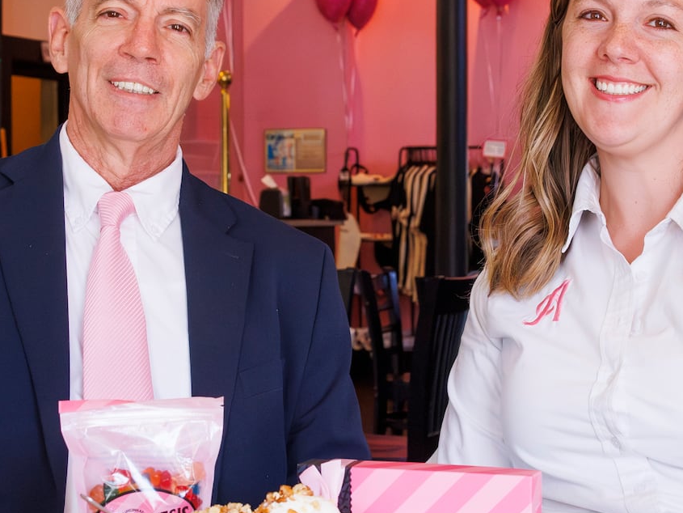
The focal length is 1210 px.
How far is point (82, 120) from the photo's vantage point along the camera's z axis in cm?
183

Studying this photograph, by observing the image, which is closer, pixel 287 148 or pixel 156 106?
pixel 156 106

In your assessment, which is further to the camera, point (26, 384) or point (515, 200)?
point (515, 200)

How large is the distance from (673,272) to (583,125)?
0.26m

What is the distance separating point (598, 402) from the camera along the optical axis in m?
1.64

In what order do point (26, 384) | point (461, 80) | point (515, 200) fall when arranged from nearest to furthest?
1. point (26, 384)
2. point (515, 200)
3. point (461, 80)

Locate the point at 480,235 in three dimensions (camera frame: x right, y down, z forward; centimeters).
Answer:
(24, -4, 207)

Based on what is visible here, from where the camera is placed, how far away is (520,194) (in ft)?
6.44

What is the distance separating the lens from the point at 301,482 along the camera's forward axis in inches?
46.7

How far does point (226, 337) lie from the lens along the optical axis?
5.61 feet

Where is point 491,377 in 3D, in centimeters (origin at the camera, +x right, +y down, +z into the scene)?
(23, 19, 185)

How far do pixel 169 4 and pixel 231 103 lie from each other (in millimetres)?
8878

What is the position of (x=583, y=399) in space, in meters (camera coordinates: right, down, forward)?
(0.33, 0.20, 1.66)

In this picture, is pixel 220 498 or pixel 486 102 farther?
pixel 486 102

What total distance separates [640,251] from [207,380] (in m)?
0.66

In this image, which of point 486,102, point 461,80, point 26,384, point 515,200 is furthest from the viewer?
point 486,102

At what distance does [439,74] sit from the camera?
6.06m

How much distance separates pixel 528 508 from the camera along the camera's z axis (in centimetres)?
112

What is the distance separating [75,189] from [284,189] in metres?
8.48

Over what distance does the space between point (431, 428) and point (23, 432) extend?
1742 millimetres

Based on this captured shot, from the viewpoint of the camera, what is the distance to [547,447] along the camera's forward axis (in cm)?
170

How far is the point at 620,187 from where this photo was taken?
1.82 meters

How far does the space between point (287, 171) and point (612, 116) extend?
900 cm
